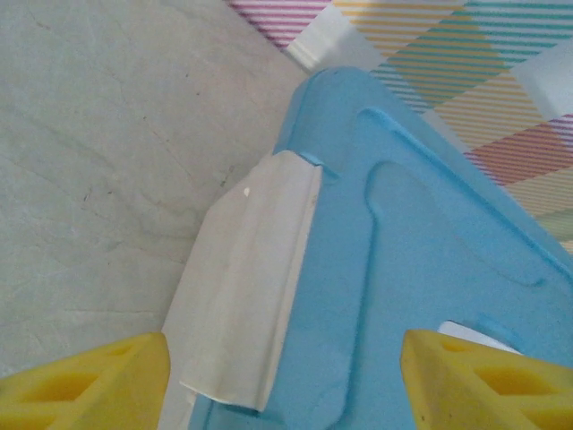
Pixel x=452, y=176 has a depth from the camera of twenty-one centimetres.
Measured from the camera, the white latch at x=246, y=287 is twelve centimetres away.
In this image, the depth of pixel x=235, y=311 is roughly twelve centimetres.
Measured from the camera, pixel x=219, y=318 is twelve centimetres away.
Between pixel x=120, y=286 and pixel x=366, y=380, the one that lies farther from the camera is pixel x=120, y=286.
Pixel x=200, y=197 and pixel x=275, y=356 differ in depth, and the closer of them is pixel x=275, y=356.
